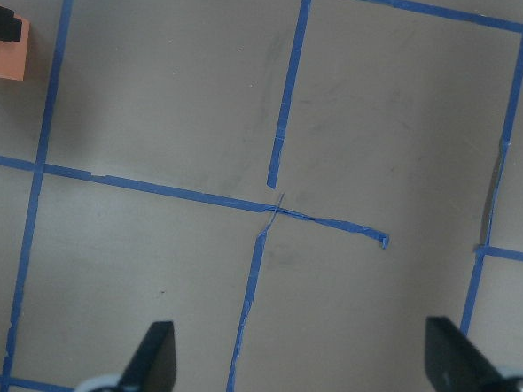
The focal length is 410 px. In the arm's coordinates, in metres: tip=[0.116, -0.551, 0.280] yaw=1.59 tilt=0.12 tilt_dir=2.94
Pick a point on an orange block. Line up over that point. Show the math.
Orange block: pixel (3, 59)
Where the gripper would land: (274, 237)
Gap right in the image ≈ -0.262 m
Gap up in the image ≈ 0.186 m
Image right, in the arm's axes = (cos(yaw), sin(yaw)) = (cos(1.59), sin(1.59)) = (-0.019, 1.000)
Image up, in the arm's axes = (-sin(yaw), cos(yaw)) = (-1.000, -0.019)
Move = gap right × image right + gap up × image up = -0.262 × (-0.019, 1.000) + 0.186 × (-1.000, -0.019) = (-0.181, -0.266) m
New position = tip + move = (0.116, -0.551) + (-0.181, -0.266) = (-0.065, -0.817) m
Distance to move = √((-0.181)² + (-0.266)²) = 0.322 m
Lined up already (within 0.02 m)? 0.322 ≥ 0.02, so no
